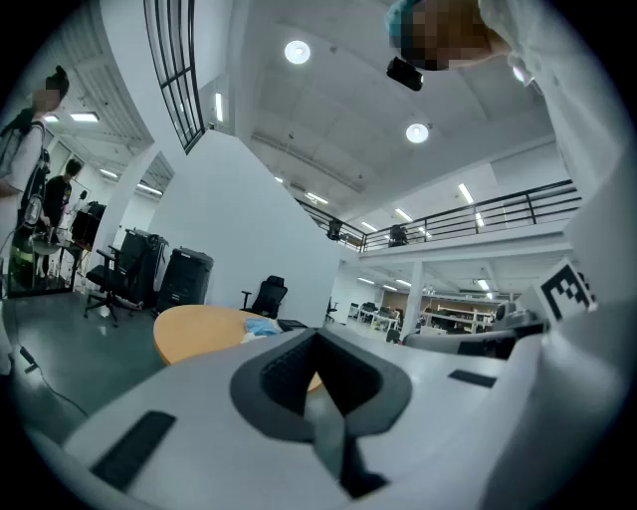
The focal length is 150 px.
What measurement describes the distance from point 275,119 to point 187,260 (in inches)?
203.46

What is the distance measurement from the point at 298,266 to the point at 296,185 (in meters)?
5.23

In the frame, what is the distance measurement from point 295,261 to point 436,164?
15.351 feet

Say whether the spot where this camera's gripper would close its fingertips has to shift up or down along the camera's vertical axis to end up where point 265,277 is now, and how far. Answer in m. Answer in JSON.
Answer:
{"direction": "down", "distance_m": 0.349}

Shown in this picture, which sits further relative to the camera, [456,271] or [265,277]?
[456,271]

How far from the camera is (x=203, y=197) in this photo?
222.2 cm

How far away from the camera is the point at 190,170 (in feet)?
6.91

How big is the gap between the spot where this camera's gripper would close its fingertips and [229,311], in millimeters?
1164

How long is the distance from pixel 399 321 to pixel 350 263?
490.7cm

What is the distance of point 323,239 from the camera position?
3.20m

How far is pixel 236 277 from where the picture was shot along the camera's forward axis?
240.8 cm

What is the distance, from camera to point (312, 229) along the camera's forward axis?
121.76 inches

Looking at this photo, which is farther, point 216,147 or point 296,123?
point 296,123

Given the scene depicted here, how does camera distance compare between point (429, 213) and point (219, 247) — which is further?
point (429, 213)

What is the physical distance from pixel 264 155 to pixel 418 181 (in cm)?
591.5

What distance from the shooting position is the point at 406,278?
5.58 metres

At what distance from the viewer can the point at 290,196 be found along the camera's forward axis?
2.94 metres

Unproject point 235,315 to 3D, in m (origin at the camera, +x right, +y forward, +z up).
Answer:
(-0.597, 0.965, -0.434)

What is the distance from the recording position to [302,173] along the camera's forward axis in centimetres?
610.7

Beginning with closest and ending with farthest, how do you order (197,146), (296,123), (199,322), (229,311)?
(199,322) → (229,311) → (197,146) → (296,123)

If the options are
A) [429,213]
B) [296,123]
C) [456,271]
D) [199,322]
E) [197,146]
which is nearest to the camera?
[199,322]

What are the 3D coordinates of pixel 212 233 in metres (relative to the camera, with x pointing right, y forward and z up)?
(-1.825, 2.277, 0.376)

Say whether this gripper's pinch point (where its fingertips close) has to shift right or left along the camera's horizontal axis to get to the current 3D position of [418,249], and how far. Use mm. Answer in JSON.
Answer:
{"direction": "right", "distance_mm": 2370}

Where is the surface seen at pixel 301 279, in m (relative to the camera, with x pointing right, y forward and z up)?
(-0.334, 2.912, -0.475)

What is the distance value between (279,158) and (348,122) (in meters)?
3.21

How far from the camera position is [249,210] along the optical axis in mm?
2576

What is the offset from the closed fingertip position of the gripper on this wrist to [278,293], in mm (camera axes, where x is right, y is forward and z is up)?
(-700, 2409, -608)
